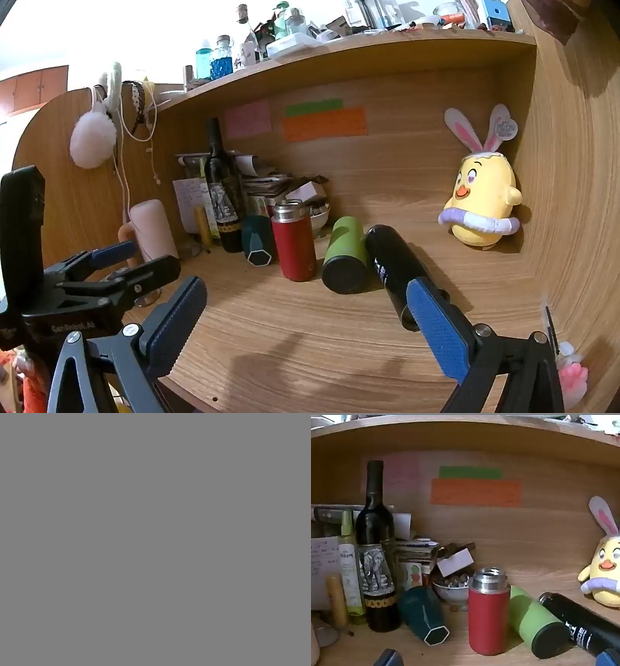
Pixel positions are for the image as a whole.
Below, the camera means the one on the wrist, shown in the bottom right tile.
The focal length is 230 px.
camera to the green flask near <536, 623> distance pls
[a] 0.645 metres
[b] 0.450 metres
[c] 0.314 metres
c
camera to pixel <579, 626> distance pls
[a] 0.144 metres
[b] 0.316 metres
b
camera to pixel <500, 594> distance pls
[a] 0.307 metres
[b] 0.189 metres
a
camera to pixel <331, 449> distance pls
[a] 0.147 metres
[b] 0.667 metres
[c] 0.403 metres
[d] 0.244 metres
c
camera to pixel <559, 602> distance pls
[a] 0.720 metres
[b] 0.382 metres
b
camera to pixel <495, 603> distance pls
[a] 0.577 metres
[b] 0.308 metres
b
